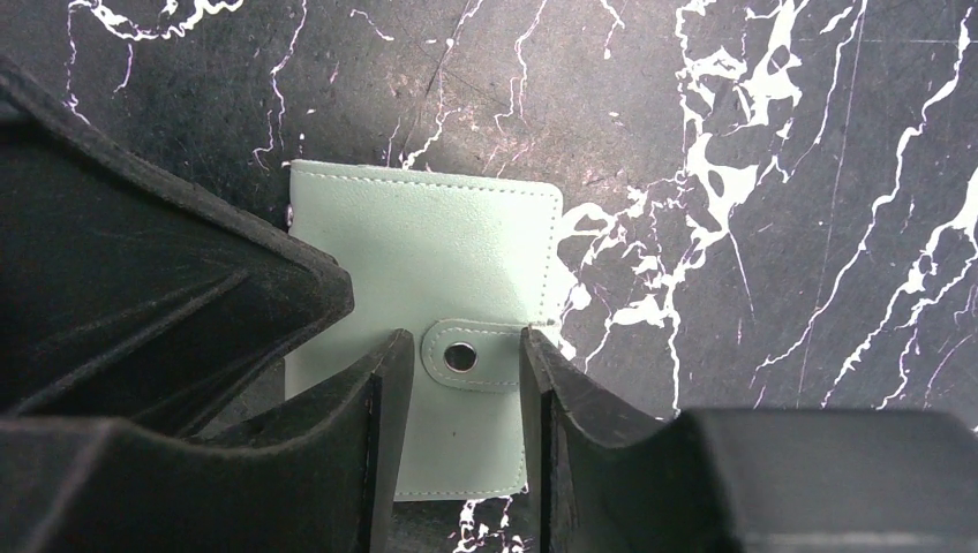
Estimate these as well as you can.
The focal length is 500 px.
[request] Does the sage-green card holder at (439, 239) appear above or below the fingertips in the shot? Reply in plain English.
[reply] In the shot, the sage-green card holder at (439, 239) is above the fingertips.
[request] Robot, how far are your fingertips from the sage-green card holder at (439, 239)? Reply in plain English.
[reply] Approximately 1.2 inches.
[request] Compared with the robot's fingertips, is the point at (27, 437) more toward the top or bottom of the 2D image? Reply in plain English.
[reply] The point at (27, 437) is closer to the bottom edge than the robot's fingertips.
